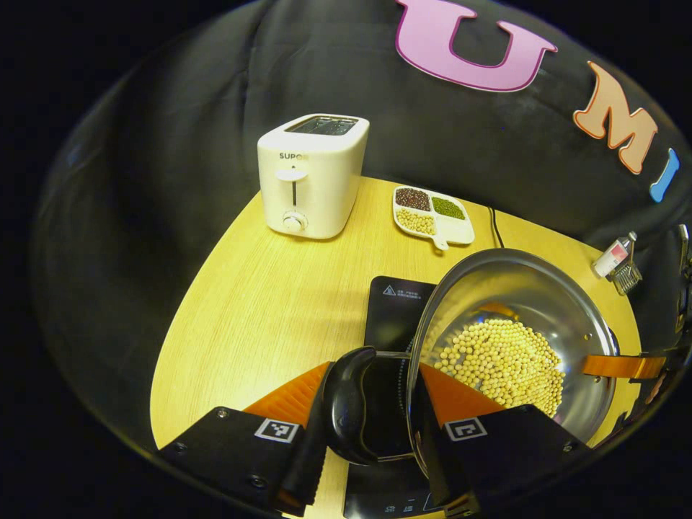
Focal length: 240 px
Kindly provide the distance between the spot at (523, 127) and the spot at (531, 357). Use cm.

45.6

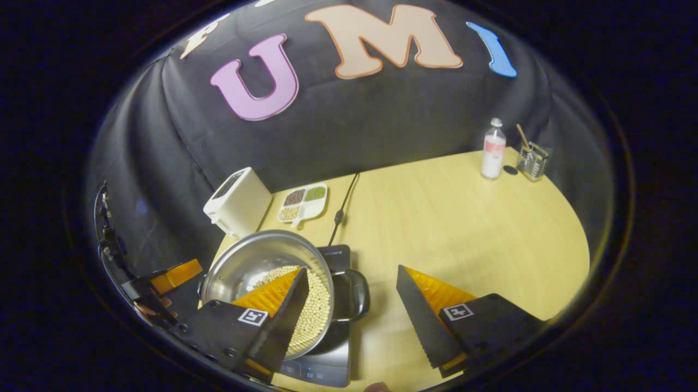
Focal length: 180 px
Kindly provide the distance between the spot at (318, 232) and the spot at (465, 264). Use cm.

35.0

